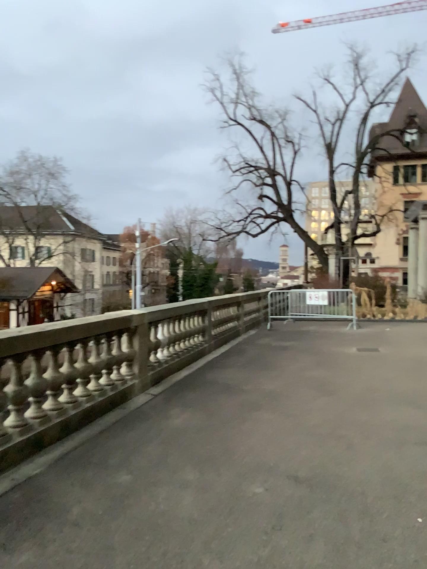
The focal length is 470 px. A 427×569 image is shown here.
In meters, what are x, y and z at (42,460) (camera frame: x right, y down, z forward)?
(-1.38, 1.47, 3.81)

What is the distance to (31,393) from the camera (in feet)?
13.5

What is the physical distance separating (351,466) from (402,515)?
74 centimetres

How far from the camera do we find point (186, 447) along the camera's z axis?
414 cm

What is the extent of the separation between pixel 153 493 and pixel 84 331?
2018mm

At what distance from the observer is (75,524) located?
287 cm

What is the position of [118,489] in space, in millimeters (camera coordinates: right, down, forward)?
(-672, 1495, 3340)

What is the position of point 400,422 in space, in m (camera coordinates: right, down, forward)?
(1.84, 1.42, 4.62)

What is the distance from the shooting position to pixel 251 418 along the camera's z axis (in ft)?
16.2

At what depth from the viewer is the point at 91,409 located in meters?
4.84

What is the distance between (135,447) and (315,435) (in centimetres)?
164

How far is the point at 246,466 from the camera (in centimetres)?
369

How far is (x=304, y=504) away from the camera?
10.0ft

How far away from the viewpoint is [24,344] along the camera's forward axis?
395 centimetres

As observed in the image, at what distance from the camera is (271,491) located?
10.7ft
